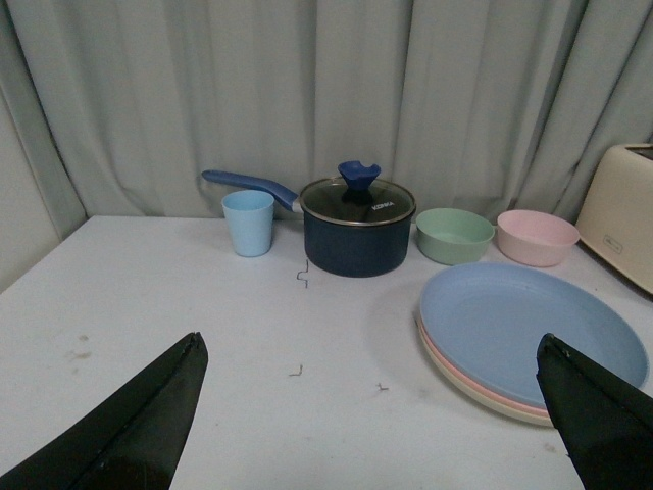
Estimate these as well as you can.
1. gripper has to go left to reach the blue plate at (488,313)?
Nope.
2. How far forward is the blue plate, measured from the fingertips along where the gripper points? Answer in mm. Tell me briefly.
I'd say 310 millimetres.
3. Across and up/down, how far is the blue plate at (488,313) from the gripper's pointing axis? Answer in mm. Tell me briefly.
You'd move 188 millimetres to the right and 243 millimetres down.
